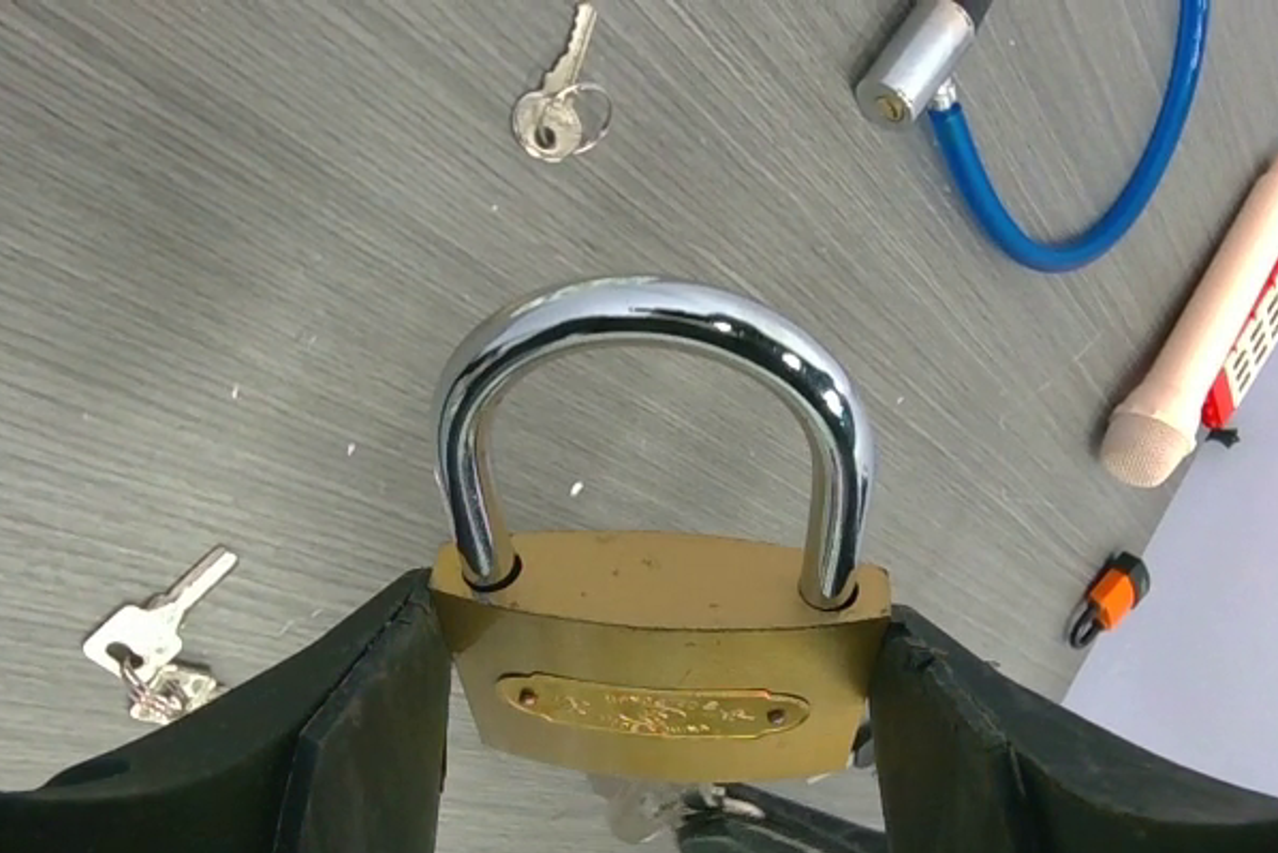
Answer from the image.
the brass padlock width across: 57 mm.
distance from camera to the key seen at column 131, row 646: 234 mm.
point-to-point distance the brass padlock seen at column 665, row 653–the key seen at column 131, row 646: 173 mm.
